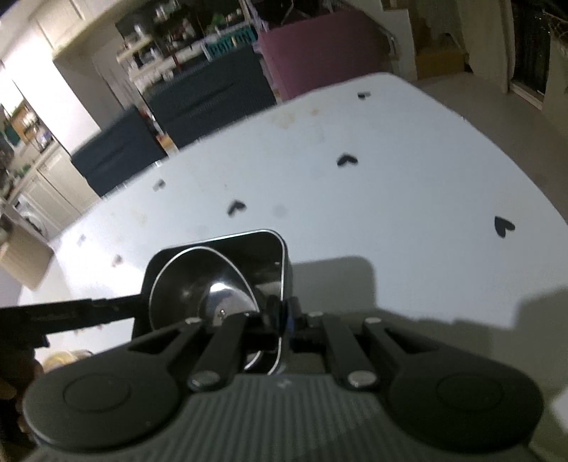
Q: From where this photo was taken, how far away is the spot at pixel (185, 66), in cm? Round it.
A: The photo places the spot at pixel (185, 66) at a depth of 151 centimetres.
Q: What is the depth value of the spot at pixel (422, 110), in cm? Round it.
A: The z-distance from the camera to the spot at pixel (422, 110) is 34 centimetres.
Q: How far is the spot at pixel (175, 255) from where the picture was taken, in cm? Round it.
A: Seen from the camera, the spot at pixel (175, 255) lies at a depth of 18 centimetres.
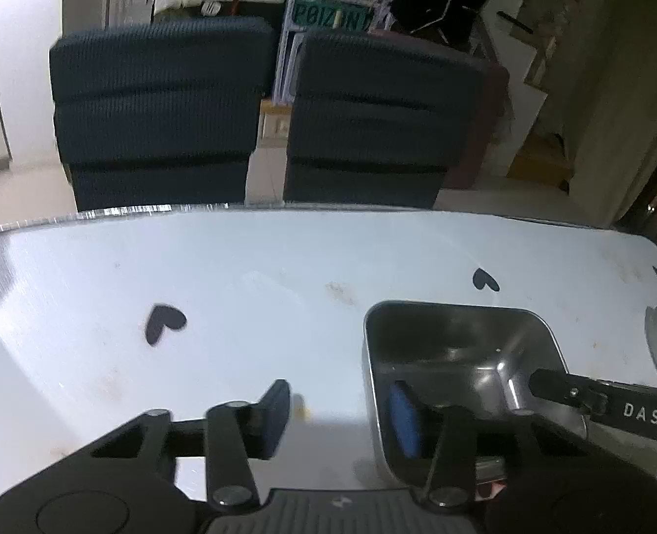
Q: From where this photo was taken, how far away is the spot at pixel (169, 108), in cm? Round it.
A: The photo places the spot at pixel (169, 108) at a depth of 55 centimetres.
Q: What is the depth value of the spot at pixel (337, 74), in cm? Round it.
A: The z-distance from the camera to the spot at pixel (337, 74) is 57 centimetres.
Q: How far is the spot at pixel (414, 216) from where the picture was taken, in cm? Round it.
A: Seen from the camera, the spot at pixel (414, 216) lies at a depth of 35 centimetres.
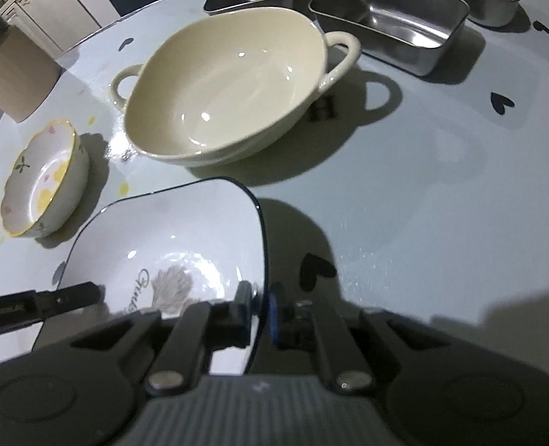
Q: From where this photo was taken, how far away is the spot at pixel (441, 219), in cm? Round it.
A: The photo places the spot at pixel (441, 219) at a depth of 21 centimetres.
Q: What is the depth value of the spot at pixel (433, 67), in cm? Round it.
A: The z-distance from the camera to the spot at pixel (433, 67) is 24 centimetres.
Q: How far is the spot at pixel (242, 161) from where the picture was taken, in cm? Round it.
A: Seen from the camera, the spot at pixel (242, 161) lies at a depth of 27 centimetres.
